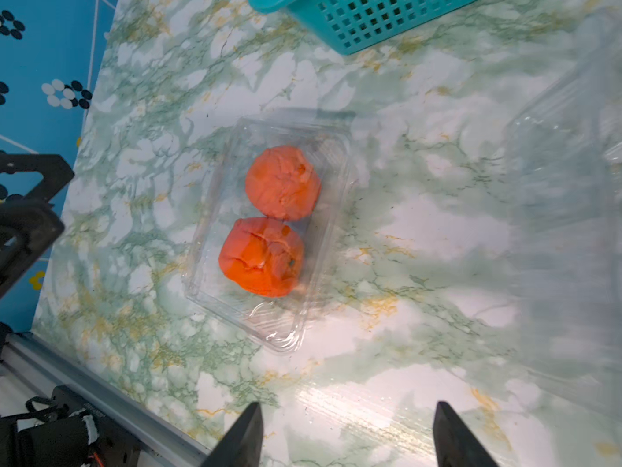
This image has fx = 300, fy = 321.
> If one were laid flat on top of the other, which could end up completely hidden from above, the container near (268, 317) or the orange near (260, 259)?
the orange
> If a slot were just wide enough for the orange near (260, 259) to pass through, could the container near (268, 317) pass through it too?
no
